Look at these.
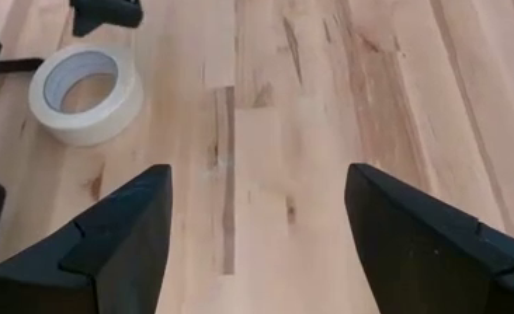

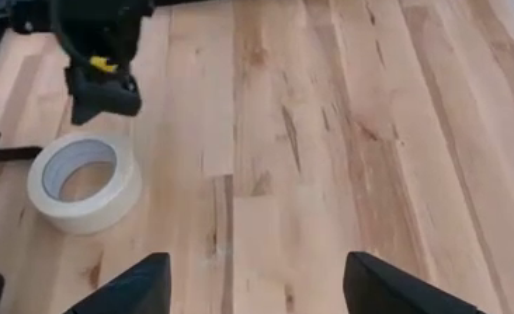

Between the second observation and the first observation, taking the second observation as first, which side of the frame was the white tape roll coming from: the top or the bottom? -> the bottom
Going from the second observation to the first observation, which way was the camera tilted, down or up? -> down
